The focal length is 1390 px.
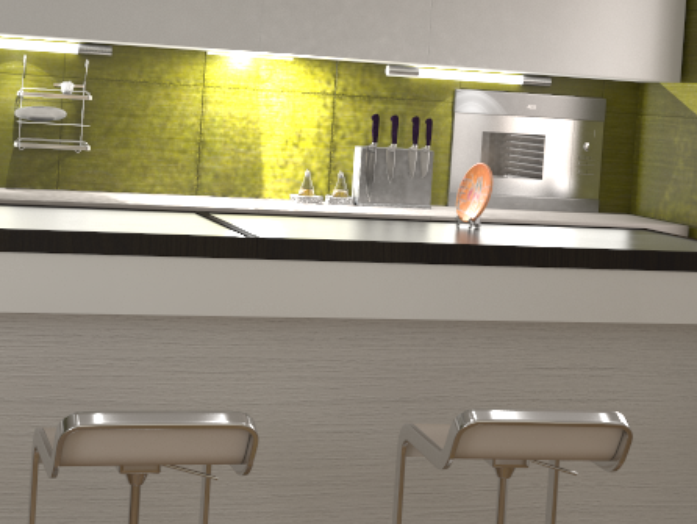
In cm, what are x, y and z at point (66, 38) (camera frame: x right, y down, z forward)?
(-97, -76, 466)

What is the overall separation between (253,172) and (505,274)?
183 cm

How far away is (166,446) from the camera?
277 cm

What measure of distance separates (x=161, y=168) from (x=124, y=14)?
2.22ft

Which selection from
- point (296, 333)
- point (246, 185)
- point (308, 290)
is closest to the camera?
point (308, 290)

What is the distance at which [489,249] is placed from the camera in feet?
11.8

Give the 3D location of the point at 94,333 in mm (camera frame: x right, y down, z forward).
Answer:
(-642, 181, 3507)

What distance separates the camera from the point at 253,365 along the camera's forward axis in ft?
12.0

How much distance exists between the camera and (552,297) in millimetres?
3682

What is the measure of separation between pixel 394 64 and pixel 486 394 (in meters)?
1.88

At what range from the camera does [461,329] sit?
384cm

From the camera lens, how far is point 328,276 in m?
3.47

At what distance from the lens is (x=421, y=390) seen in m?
3.82

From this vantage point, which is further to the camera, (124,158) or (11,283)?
(124,158)

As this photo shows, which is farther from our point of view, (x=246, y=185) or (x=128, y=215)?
(x=246, y=185)

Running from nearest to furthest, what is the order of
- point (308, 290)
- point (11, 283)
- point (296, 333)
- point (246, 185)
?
point (11, 283) → point (308, 290) → point (296, 333) → point (246, 185)

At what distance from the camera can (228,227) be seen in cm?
361

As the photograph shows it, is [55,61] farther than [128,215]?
Yes

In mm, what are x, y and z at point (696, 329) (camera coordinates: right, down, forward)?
(998, 189, 4074)

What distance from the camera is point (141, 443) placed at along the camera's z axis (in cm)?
275

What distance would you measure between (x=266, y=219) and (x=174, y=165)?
4.29 ft

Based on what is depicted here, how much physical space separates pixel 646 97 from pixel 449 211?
3.45ft

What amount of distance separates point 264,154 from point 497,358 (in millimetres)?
1694
